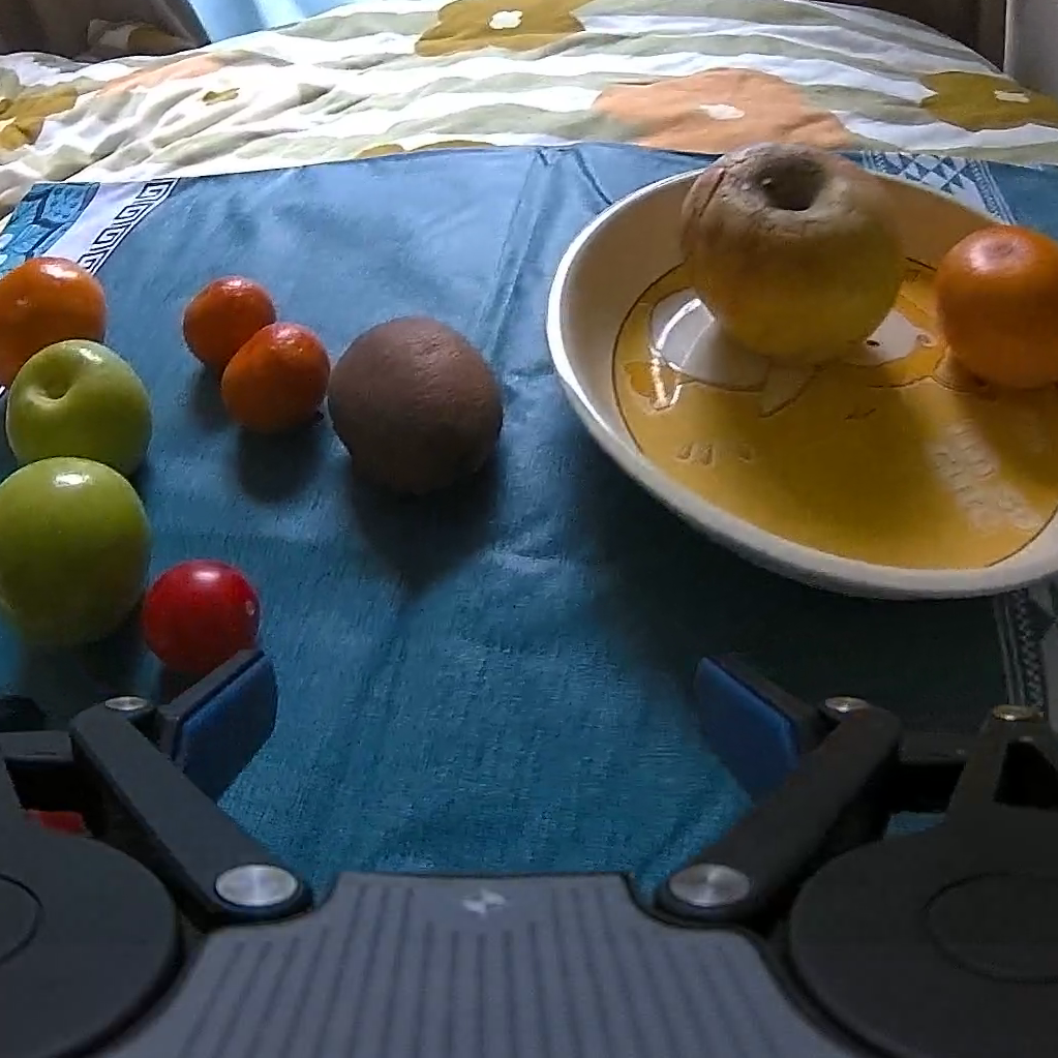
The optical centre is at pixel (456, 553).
<question>camera frame is x right, y down, z forward. where is the kiwi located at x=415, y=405, in centimetres?</question>
<answer>[-1.8, -2.1, 21.7]</answer>
